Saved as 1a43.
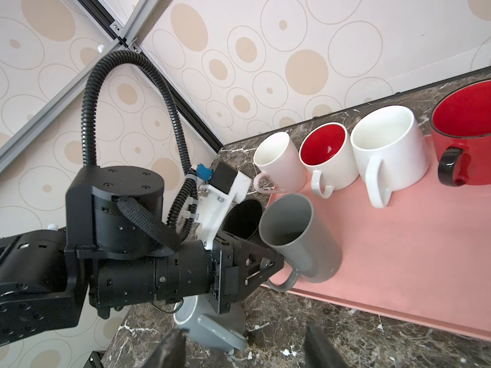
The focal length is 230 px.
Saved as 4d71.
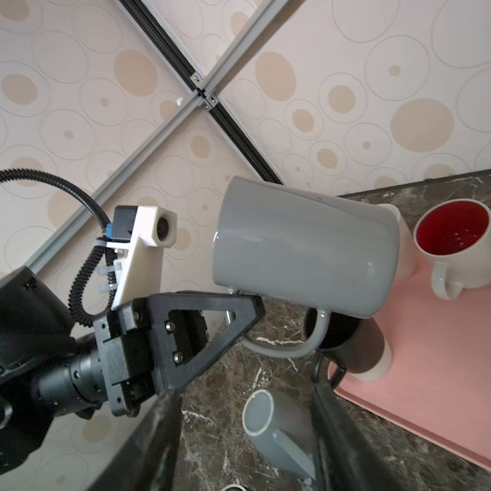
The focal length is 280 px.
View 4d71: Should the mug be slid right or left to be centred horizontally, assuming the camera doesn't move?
left
